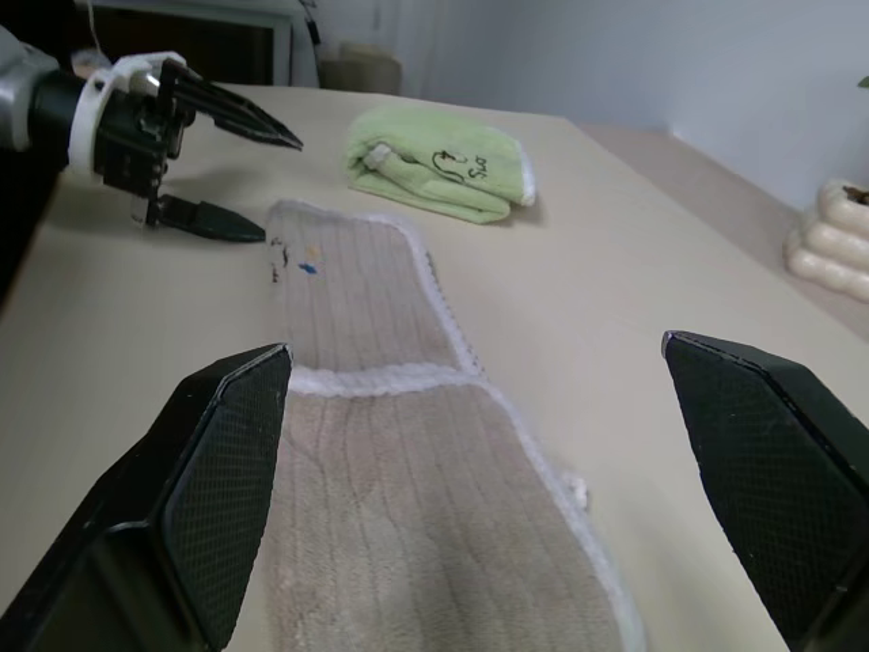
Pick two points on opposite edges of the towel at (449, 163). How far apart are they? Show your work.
Actual size ~ 16.5 cm
Edge pixels: (349, 137), (536, 187)
Apparent size = sqrt((536 - 349)**2 + (187 - 137)**2) = 194 px
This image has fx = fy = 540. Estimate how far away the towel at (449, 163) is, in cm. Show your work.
Distance from the camera = focal length * actual size / apparent size = 540 * 16.5 / 194 = 45.9 cm
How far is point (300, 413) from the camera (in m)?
0.256
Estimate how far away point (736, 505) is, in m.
0.079
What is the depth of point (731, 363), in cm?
8.1
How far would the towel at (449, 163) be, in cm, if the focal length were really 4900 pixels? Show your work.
Distance from the camera = focal length * actual size / apparent size = 4900 * 16.5 / 194 = 416.8 cm
